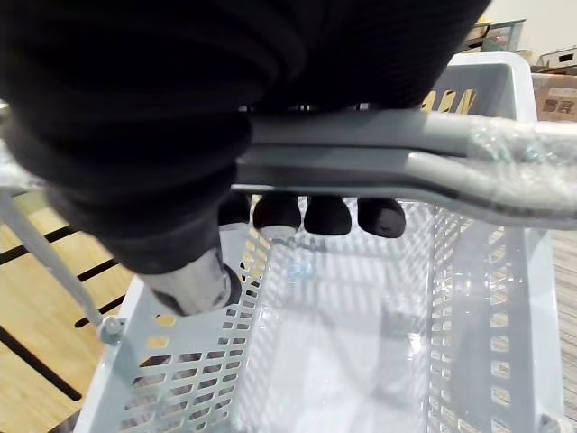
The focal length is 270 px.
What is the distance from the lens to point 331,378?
0.310 m

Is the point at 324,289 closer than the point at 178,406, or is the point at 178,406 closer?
the point at 178,406

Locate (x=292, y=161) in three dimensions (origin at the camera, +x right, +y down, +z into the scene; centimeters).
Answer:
(0.3, -1.8, 7.6)

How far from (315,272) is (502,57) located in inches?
10.85

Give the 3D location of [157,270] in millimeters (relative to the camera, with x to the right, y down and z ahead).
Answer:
(-32, 11, 69)

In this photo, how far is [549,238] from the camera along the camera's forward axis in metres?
0.130

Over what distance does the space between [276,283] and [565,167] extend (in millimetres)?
327

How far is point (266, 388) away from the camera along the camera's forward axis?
0.317 metres

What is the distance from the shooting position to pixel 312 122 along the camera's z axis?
0.235 ft

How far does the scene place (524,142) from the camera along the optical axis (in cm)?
6.1

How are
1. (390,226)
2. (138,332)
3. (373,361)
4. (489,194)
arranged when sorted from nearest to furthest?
(489,194), (390,226), (138,332), (373,361)

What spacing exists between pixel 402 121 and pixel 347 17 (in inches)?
1.06

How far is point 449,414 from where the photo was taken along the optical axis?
205 millimetres

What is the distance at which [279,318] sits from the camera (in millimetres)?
347

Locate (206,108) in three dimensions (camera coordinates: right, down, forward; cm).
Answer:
(-1.4, -2.2, 5.0)

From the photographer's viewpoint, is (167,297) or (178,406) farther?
(178,406)

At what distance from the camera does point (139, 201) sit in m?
0.053

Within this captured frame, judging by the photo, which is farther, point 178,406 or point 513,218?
point 178,406

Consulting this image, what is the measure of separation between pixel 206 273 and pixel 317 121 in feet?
0.173

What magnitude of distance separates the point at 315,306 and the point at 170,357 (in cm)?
18.5

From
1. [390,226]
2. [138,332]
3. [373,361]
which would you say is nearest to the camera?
[390,226]

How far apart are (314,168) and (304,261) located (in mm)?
306

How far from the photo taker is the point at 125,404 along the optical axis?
0.585 feet
